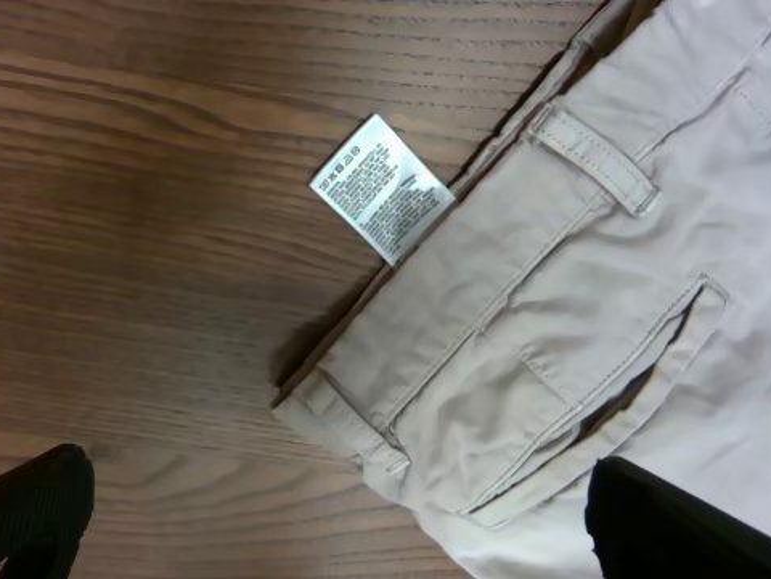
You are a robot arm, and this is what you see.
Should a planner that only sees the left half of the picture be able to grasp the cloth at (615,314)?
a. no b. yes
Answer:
a
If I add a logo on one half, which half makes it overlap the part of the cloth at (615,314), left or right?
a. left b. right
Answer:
b
